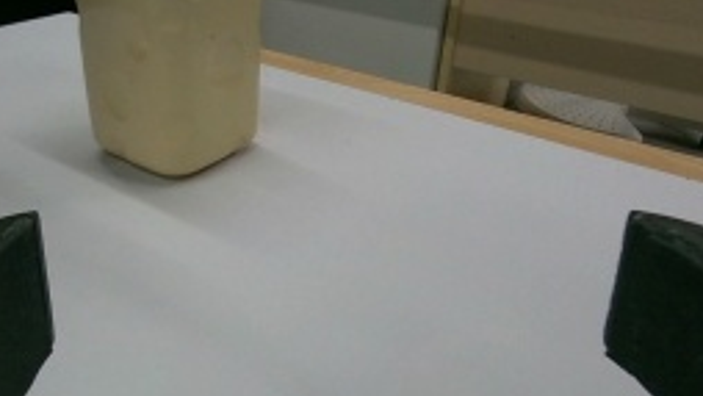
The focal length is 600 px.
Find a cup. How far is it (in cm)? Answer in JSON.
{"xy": [167, 4], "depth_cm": 28.6}
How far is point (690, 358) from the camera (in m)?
0.078
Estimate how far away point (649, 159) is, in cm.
41.1
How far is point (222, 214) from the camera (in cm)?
31.2
